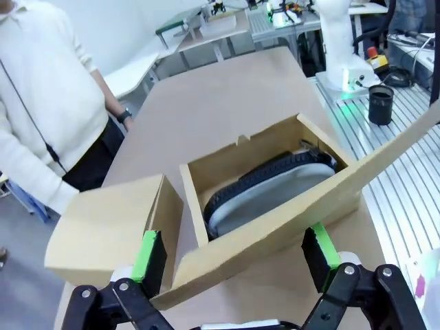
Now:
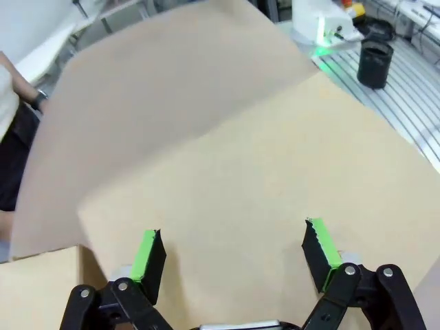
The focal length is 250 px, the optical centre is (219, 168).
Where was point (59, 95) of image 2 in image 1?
[148, 109]
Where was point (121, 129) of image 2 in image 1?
[192, 134]
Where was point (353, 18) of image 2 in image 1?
[376, 69]
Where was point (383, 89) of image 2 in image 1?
[387, 125]
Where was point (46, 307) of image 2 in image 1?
[136, 199]
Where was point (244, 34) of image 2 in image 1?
[281, 81]
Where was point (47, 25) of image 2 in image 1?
[129, 48]
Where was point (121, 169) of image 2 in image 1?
[189, 155]
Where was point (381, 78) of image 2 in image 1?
[386, 117]
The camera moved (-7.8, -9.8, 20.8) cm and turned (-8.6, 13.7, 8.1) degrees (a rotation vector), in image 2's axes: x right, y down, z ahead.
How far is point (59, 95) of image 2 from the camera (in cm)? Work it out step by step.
Match in image 1: (148, 109)
Lens distortion: too large to triangulate
Estimated depth ≈ 52.5 cm
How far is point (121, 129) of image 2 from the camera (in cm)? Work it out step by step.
Match in image 1: (192, 134)
Lens distortion: too large to triangulate
Estimated depth ≈ 38.4 cm
